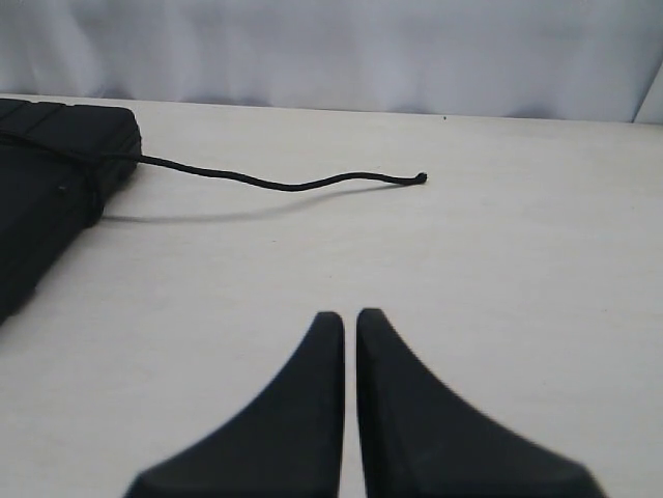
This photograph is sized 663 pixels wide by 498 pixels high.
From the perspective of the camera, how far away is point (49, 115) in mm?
490

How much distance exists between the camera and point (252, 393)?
0.316m

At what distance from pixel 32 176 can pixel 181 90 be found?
33.6cm

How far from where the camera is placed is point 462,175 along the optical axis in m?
0.564

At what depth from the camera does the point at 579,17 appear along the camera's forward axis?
623mm

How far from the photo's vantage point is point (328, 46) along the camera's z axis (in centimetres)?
65.5

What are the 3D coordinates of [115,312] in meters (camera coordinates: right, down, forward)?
(-0.154, 0.060, 0.368)

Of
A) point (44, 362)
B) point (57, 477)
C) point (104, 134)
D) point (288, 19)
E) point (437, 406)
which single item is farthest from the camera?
point (288, 19)

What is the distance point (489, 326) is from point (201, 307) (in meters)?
0.212

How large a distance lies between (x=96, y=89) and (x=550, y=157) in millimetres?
601

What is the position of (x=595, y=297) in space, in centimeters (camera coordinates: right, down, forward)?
(20.9, 5.4, 40.7)

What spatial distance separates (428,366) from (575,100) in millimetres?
504

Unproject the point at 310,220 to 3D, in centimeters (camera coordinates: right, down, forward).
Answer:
(-1.9, -0.7, 47.8)

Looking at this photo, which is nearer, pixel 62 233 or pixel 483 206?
pixel 62 233

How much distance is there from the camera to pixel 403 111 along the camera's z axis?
2.306 ft

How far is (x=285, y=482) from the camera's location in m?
0.052

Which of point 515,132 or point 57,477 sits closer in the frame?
point 57,477

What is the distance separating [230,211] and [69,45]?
379mm

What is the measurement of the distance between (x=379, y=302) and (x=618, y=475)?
7.08 inches

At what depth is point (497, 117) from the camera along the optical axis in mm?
708

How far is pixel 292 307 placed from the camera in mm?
380

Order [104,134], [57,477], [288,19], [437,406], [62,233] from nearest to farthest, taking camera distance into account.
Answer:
1. [437,406]
2. [57,477]
3. [62,233]
4. [104,134]
5. [288,19]

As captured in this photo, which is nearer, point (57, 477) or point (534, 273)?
point (57, 477)
